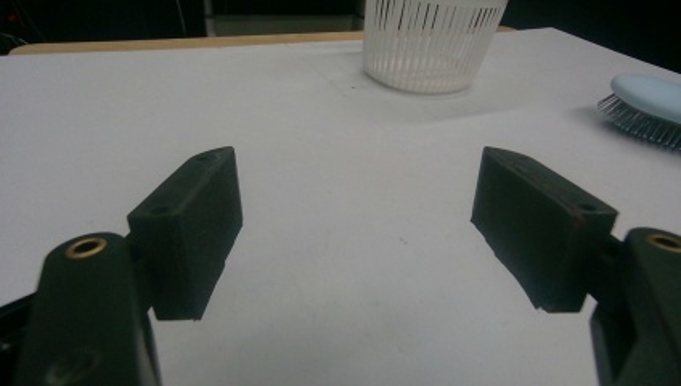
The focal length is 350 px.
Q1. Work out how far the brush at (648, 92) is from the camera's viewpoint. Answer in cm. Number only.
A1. 32.6

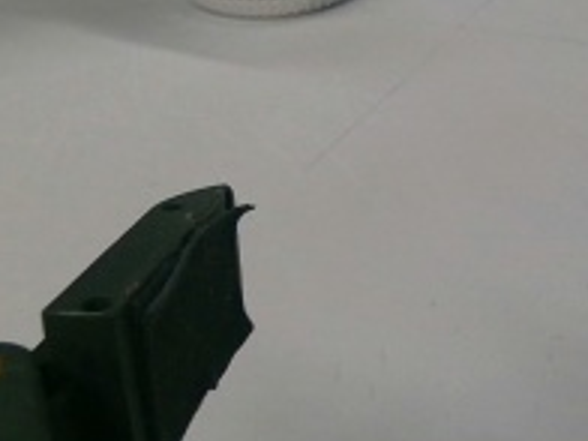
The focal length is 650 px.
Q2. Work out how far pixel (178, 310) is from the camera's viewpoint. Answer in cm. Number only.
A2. 8.1

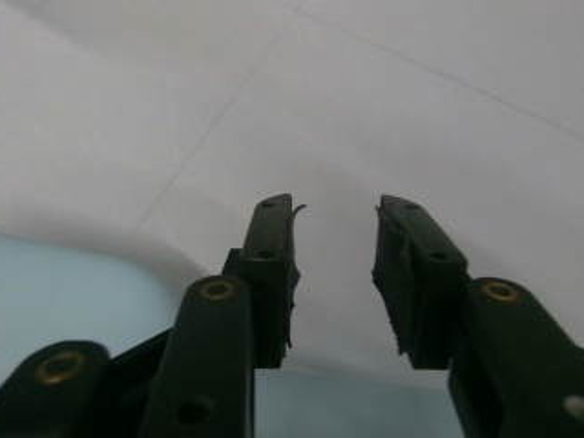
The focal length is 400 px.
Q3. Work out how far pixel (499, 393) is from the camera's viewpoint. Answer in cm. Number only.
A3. 5.3

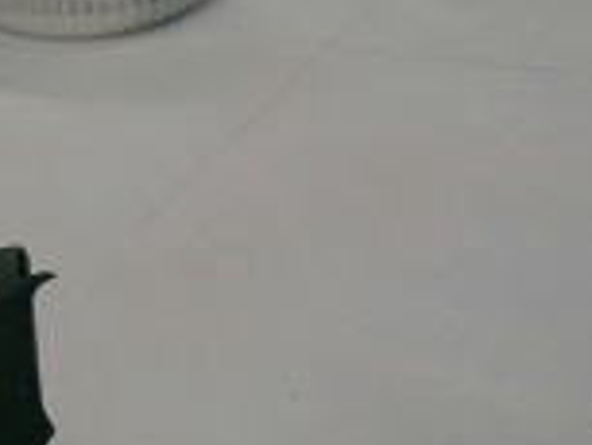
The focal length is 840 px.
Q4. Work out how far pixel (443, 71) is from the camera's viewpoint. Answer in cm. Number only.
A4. 31.3

